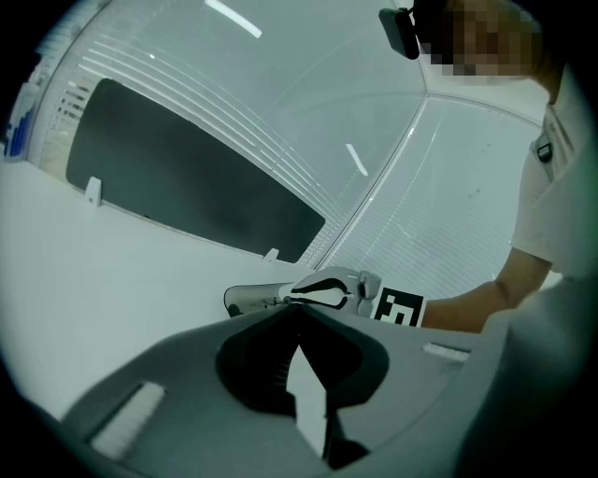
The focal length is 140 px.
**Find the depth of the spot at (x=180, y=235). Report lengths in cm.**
30 centimeters.

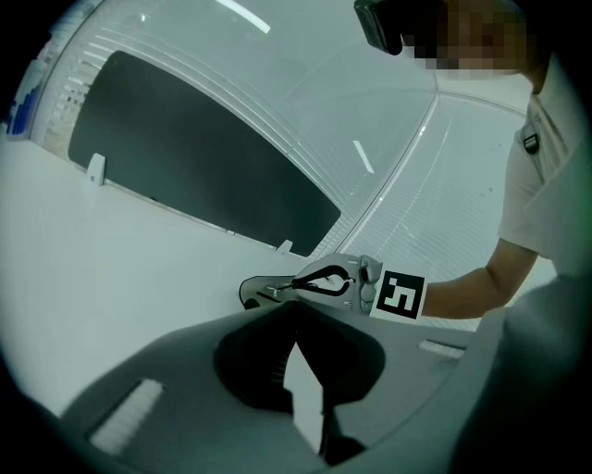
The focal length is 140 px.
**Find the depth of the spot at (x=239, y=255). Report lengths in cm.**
32 centimeters.

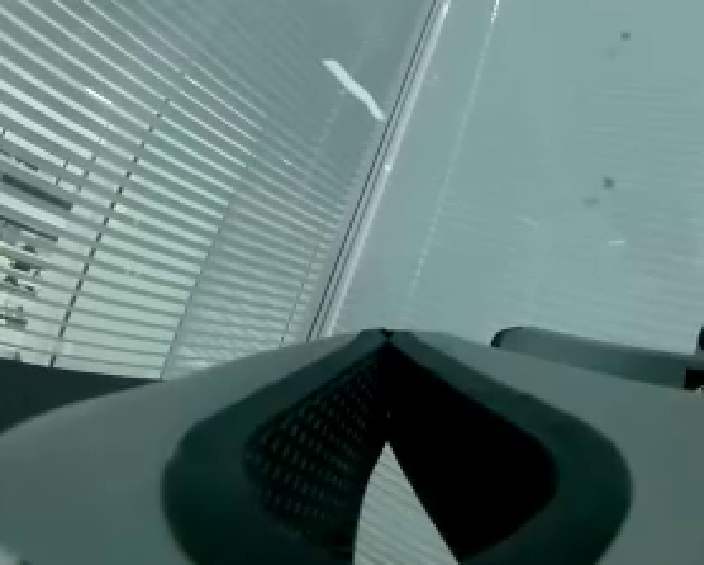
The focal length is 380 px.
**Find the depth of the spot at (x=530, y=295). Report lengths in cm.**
65 centimeters.

